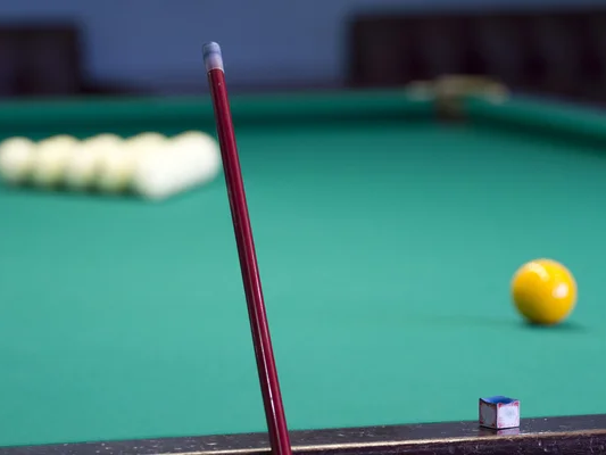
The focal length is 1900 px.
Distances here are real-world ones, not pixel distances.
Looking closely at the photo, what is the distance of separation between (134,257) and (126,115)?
9.67ft

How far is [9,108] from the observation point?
5.96 meters

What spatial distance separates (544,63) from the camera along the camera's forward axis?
8.90 meters

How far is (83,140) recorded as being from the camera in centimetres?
546

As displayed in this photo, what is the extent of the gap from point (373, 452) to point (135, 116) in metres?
4.51

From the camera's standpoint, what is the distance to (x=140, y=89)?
8824mm

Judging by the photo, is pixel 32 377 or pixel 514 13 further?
pixel 514 13

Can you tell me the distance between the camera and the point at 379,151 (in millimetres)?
5353

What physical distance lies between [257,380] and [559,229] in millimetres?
1560

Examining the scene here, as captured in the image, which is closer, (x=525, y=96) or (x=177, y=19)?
(x=525, y=96)

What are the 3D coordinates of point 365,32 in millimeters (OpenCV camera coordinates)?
(290, -906, 8837)

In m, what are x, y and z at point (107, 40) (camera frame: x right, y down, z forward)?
(-0.93, -0.88, 8.99)

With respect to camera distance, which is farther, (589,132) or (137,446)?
(589,132)

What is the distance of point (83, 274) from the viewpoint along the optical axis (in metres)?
2.94

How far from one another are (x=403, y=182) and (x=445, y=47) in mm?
4484

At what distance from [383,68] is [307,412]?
23.3ft

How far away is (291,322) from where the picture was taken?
7.69ft

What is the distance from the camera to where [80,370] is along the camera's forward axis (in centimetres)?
203

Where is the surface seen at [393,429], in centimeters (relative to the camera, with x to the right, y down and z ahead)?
(8, 17, 161)

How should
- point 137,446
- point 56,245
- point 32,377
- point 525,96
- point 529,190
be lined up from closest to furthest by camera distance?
point 137,446
point 32,377
point 56,245
point 529,190
point 525,96

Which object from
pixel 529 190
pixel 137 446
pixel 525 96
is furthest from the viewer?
pixel 525 96

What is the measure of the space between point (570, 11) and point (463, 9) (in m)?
0.51

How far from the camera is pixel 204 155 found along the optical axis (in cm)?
448
